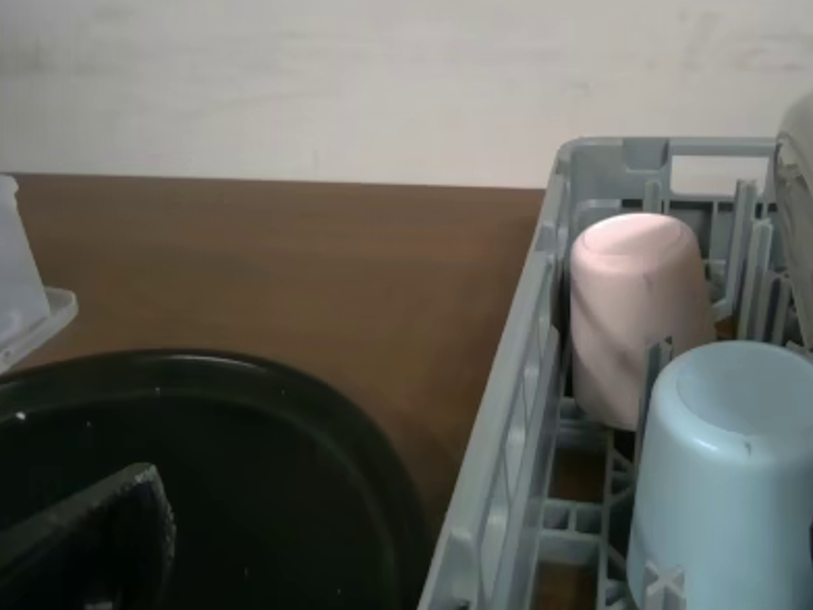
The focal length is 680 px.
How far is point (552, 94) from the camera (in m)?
0.597
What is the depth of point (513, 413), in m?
0.235
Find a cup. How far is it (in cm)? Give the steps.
Position in the image: (639, 274)
Edges: (571, 321), (712, 321)
Size in the image = 712 − 571 = 141 px
Actual size ≈ 6.5 cm
Depth = focal length × actual size ÷ size in the image = 680 × 6.5 ÷ 141 = 31.3 cm
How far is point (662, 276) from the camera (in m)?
0.292
